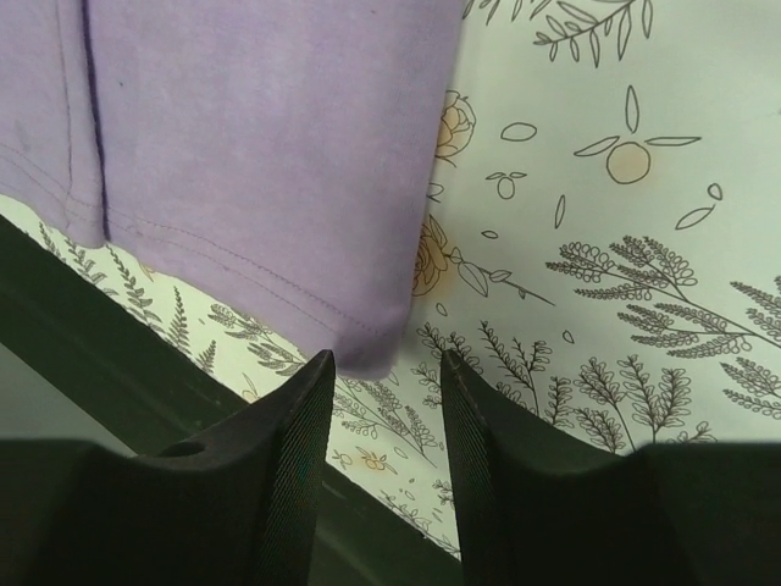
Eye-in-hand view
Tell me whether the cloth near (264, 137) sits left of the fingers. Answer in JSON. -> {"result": true}
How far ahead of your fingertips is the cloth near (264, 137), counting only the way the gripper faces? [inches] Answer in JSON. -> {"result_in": 1.9}
